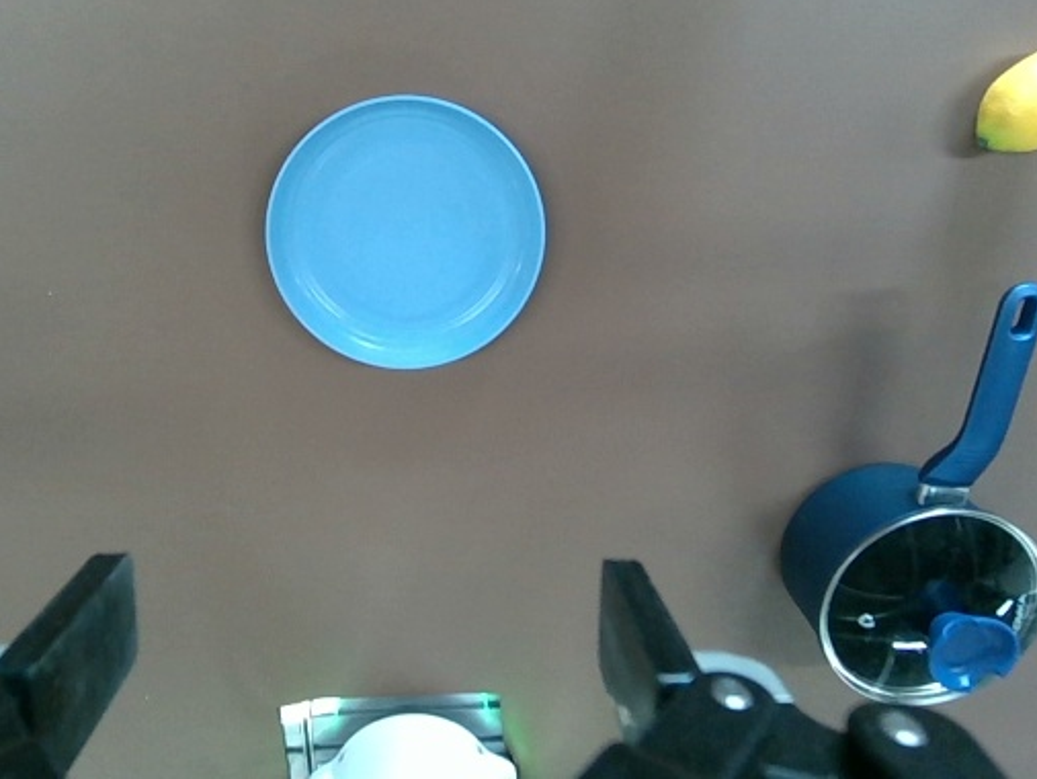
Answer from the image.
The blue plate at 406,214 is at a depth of 583 millimetres.
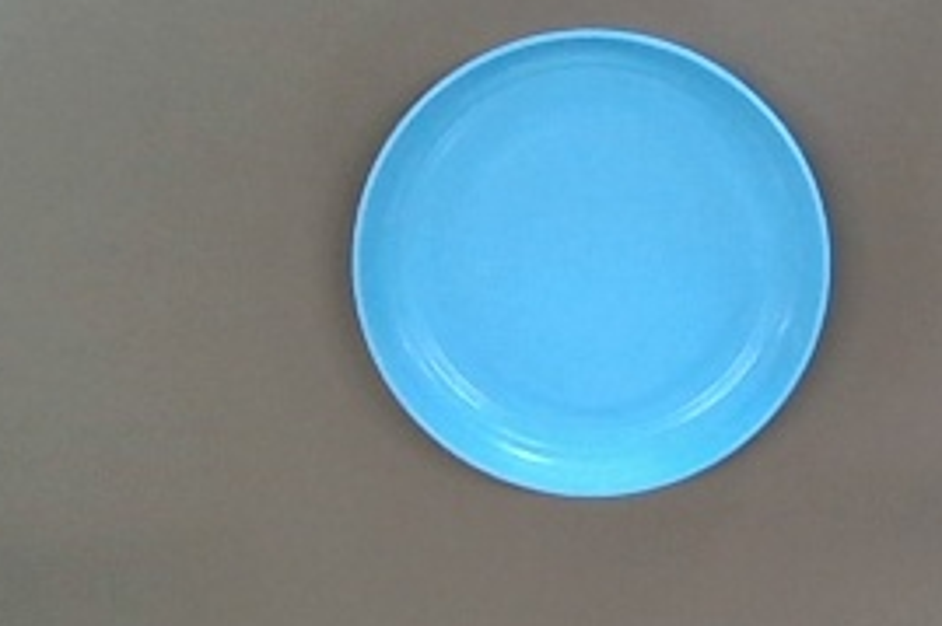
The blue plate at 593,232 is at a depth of 583 millimetres.
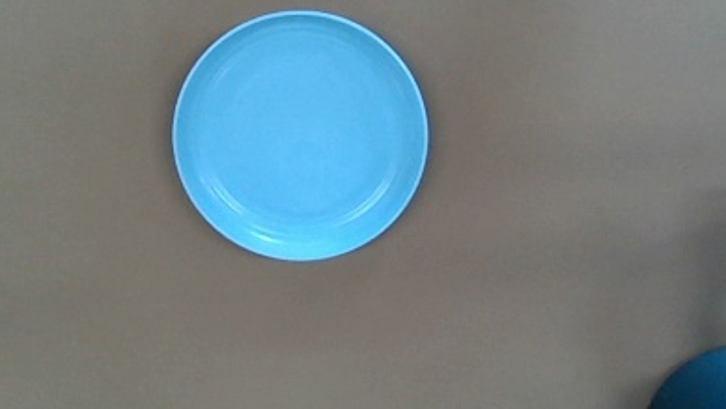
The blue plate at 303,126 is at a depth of 583 millimetres.
